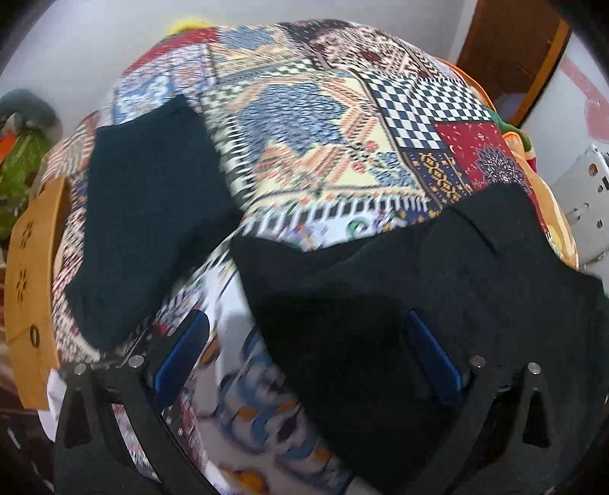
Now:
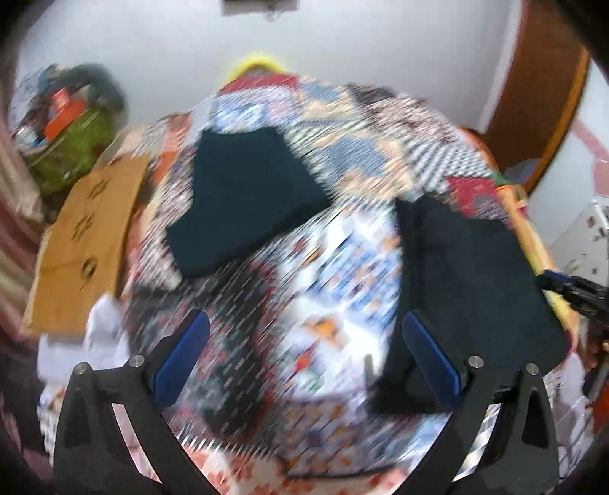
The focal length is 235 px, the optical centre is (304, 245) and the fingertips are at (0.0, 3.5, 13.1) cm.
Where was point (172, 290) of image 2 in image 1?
[97, 361]
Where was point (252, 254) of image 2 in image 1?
[161, 307]
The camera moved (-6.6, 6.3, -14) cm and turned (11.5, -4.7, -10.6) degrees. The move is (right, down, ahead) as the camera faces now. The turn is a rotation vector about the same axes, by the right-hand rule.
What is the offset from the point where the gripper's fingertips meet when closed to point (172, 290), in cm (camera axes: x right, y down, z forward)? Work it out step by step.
Same point in image 1: (97, 361)
Lens distortion: too large to triangulate
Depth by eye ≈ 29.0 cm
Right of the camera ≈ -18.7 cm
Down from the camera ≈ 6.3 cm
From the fingertips = (right, down, depth) - fingertips = (-18.7, 6.3, 29.0) - (0.0, 3.5, 13.1) = (-18.7, 2.8, 15.9) cm
Between the fingers? no
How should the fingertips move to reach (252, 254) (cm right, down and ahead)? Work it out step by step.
Same point in image 1: (161, 307)
Lens distortion: too large to triangulate
Depth by eye ≈ 32.3 cm
Right of the camera = (x - centre x) × depth / focal length = (252 - 304) × 32.3 / 235 = -7.1 cm
Down from the camera = (y - centre y) × depth / focal length = (254 - 245) × 32.3 / 235 = 1.2 cm
From the fingertips = (right, down, depth) - fingertips = (-7.1, 1.2, 32.3) - (0.0, 3.5, 13.1) = (-7.1, -2.3, 19.2) cm
Between the fingers? no
